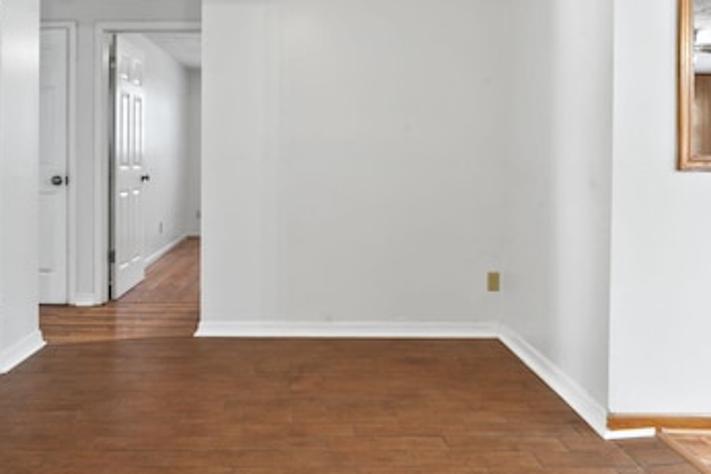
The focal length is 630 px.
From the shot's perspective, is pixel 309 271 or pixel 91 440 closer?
pixel 91 440

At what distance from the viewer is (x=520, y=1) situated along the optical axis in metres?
3.47

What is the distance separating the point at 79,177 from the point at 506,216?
2933 mm

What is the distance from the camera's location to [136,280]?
5.23 meters

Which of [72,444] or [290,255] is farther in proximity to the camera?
[290,255]

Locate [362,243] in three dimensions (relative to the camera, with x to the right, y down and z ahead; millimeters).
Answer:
(33, 25, 3807)

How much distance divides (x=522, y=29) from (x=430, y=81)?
1.94 feet

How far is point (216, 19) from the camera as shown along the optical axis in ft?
11.7

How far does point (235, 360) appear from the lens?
133 inches

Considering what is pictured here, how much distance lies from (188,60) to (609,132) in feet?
19.4

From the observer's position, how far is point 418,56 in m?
3.72

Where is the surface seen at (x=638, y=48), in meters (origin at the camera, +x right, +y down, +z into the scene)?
(1.08, -0.74, 2.47)

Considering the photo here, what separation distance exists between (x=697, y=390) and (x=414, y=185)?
1.76 metres

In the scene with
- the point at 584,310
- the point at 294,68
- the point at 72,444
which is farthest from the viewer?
the point at 294,68

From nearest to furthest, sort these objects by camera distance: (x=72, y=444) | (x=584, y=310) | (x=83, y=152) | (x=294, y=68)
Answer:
(x=72, y=444)
(x=584, y=310)
(x=294, y=68)
(x=83, y=152)

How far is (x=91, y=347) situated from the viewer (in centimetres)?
352

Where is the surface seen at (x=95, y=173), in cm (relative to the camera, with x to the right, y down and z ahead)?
(-186, -46, 435)

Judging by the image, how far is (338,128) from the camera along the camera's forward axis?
372 centimetres

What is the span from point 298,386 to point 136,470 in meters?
0.97

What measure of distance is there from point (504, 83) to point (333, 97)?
1.02 meters

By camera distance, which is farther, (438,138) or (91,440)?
(438,138)

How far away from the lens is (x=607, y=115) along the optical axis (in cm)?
254

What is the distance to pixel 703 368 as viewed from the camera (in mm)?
2628
